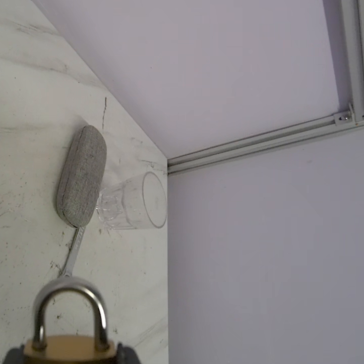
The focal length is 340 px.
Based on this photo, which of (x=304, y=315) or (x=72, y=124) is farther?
(x=304, y=315)

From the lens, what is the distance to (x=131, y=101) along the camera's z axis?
0.716 metres

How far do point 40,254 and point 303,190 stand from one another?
569 mm

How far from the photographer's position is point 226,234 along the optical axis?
81.8cm

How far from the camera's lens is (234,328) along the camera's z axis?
74.3cm

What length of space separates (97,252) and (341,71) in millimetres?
520

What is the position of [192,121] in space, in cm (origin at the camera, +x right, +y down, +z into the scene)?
(1.5, -12.4, 79.0)

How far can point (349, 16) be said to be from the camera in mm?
586

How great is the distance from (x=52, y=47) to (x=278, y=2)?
0.348m

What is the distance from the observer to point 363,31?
609 mm

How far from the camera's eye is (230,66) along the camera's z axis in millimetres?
674

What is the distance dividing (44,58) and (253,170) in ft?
1.742

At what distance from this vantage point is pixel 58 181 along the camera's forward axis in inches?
18.16

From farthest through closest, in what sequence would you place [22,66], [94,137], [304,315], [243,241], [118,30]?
[243,241] > [304,315] > [118,30] > [94,137] > [22,66]

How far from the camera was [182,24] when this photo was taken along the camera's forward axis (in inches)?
23.03

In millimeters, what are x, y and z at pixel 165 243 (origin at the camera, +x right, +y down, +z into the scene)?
(-41, 125, 770)

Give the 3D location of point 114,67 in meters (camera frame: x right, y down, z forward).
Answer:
(-0.127, -0.204, 0.636)

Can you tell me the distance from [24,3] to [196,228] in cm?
58.1

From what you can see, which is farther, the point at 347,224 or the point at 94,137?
the point at 347,224

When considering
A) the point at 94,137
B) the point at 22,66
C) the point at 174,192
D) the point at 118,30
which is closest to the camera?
the point at 22,66

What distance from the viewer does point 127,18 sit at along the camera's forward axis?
1.831 feet

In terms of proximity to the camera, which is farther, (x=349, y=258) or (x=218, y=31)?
(x=349, y=258)

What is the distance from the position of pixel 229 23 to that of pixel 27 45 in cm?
32.8
